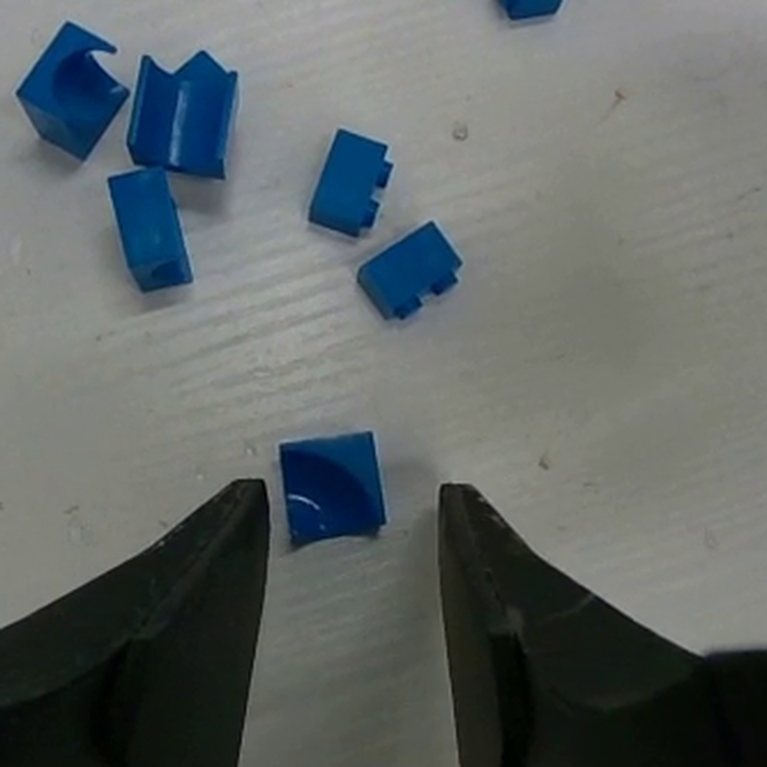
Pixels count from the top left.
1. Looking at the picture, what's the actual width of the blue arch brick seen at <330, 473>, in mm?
16 millimeters.
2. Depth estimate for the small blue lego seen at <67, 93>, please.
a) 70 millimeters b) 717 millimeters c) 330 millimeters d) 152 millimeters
d
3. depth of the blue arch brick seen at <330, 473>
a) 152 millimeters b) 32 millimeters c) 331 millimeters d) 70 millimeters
a
